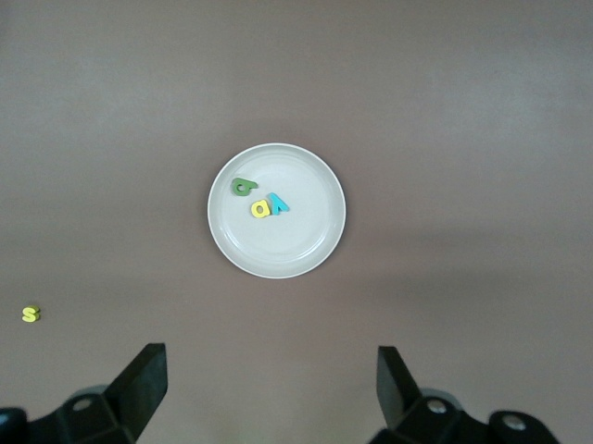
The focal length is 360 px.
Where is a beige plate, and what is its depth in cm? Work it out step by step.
Location: (297, 245)
Edge pixels: (208, 211), (346, 211)
Size in pixels = 346 - 208 = 138 px
Physical size: about 19.9 cm
Depth = focal length * physical size / size in pixels = 360 * 19.9 / 138 = 51.9 cm
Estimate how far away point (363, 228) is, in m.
0.547
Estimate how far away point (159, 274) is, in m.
0.557
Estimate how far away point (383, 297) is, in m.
0.569
